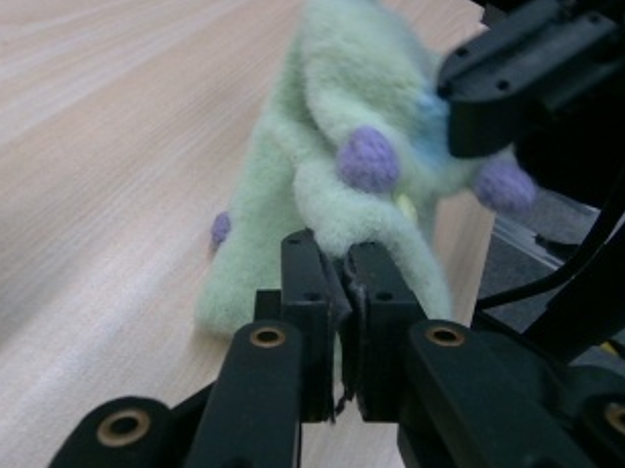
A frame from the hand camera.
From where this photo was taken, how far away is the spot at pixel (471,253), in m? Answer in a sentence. The distance between the lens and the spot at pixel (471,253) is 0.210 meters.
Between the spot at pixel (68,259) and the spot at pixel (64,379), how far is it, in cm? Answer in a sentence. Taking depth into account, the spot at pixel (64,379) and the spot at pixel (68,259) are 4.0 centimeters apart.
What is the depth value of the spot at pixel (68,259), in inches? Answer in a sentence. In this image, the depth of the spot at pixel (68,259) is roughly 5.6 inches.
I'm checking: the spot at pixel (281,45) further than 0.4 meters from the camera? no
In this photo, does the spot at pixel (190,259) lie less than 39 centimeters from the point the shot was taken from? yes
